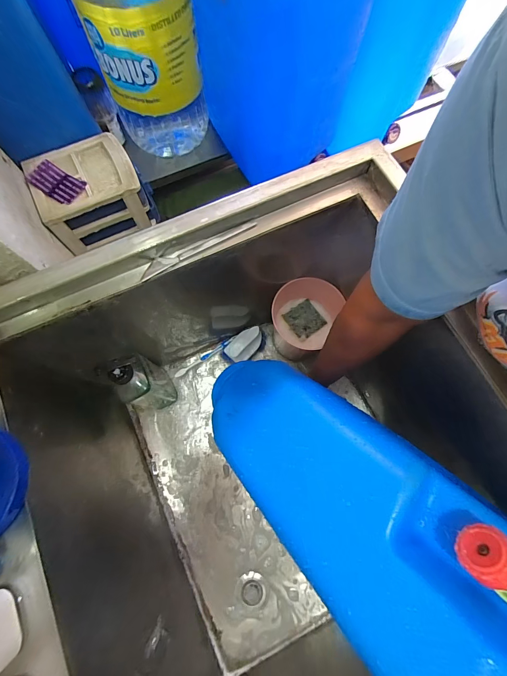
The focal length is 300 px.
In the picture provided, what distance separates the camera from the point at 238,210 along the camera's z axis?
0.384m

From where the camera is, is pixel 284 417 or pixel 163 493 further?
pixel 163 493

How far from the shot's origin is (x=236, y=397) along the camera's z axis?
0.453m

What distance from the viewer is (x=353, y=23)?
40.8 cm

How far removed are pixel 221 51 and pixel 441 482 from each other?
2.427 feet

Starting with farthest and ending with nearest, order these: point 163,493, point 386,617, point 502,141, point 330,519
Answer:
point 163,493
point 330,519
point 386,617
point 502,141

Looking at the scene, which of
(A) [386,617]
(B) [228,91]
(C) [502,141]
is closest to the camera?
(C) [502,141]

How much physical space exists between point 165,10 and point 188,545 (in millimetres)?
981

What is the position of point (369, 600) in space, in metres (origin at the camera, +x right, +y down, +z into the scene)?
(0.097, 0.218, 0.247)

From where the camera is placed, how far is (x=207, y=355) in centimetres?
75.4

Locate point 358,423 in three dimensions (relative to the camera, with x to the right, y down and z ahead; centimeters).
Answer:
(12.0, 9.8, 34.3)

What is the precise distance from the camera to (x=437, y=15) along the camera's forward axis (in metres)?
0.480

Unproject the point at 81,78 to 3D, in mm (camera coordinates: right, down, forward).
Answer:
(-356, -536, 615)

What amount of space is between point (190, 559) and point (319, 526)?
486 millimetres

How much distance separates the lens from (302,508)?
31.3 centimetres

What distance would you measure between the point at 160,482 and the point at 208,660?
13.70 inches

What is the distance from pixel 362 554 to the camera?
0.265m

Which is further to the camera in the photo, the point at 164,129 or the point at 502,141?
the point at 164,129

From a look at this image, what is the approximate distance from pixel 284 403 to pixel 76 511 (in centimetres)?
61.9

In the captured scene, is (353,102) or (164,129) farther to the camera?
(164,129)

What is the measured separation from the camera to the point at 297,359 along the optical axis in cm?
76.8

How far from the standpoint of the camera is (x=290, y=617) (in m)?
0.610

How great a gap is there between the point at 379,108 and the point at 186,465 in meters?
0.845
